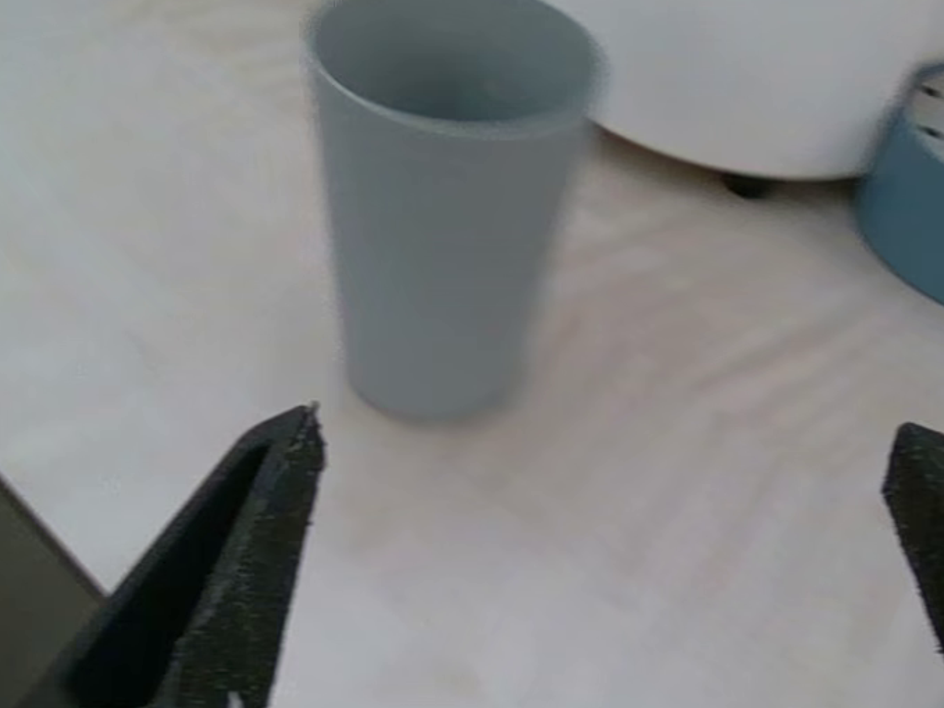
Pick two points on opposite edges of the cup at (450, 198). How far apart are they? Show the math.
Real size ~ 6.6 cm
Edge pixels: (324, 198), (565, 198)
Size in pixels = 565 - 324 = 241 px
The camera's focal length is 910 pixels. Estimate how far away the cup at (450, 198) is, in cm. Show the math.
Distance from the camera = focal length * real size / size in pixels = 910 * 6.6 / 241 = 24.9 cm
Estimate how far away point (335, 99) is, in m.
0.224
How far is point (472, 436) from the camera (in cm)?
30.9
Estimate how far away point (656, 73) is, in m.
0.379
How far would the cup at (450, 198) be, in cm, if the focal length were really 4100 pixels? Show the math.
Distance from the camera = focal length * real size / size in pixels = 4100 * 6.6 / 241 = 112.3 cm
